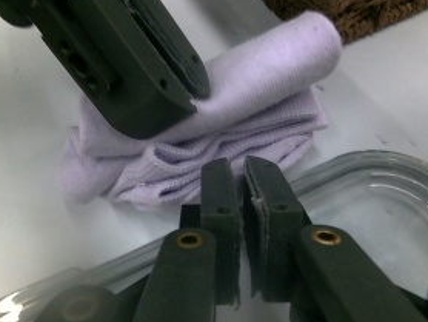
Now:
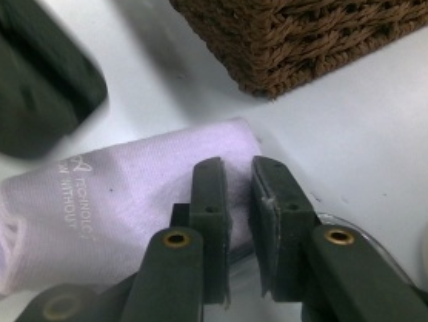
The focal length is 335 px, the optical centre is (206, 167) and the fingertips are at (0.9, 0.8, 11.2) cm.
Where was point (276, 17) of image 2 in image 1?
out of view
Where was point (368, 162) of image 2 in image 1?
out of view
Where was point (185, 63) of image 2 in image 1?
[241, 19]
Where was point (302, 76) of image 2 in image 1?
[364, 26]
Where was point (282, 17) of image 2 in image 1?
out of view
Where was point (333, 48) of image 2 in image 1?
out of view
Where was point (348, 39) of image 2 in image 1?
out of view
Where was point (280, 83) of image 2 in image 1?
[343, 32]
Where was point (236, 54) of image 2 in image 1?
[300, 3]
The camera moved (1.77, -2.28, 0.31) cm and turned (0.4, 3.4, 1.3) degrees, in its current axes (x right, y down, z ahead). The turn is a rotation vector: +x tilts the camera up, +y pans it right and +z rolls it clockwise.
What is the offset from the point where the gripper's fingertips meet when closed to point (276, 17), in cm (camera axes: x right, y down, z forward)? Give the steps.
In image 1: out of view, so can't triangulate
Depth ≈ 12.1 cm
Right of the camera = (x − centre x) × depth / focal length = (276 − 206) × 12.1 / 335 = 2.5 cm
Down from the camera = (y − centre y) × depth / focal length = (17 − 167) × 12.1 / 335 = -5.4 cm
Offset = (right, down, depth) − fingertips = (2.5, -5.4, 12.1) − (0.9, 0.8, 11.2) = (1.6, -6.2, 0.9) cm
Between the fingers? no
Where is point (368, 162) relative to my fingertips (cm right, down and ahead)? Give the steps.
In image 1: out of view, so can't triangulate
Depth ≈ 13.5 cm
Right of the camera = (x − centre x) × depth / focal length = (368 − 206) × 13.5 / 335 = 6.5 cm
Down from the camera = (y − centre y) × depth / focal length = (162 − 167) × 13.5 / 335 = -0.2 cm
Offset = (right, down, depth) − fingertips = (6.5, -0.2, 13.5) − (0.9, 0.8, 11.2) = (5.6, -1.0, 2.3) cm
Between the fingers? no
